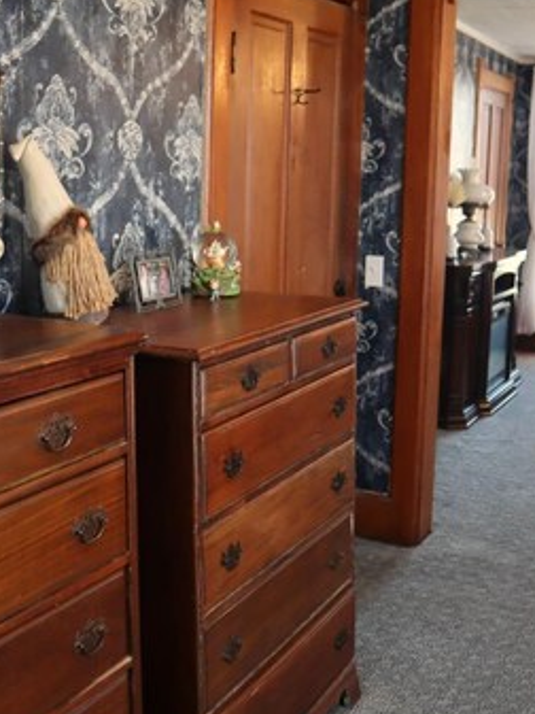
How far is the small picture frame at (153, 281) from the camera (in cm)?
250.2
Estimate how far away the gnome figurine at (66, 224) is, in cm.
214.6
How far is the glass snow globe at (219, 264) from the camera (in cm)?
266.4
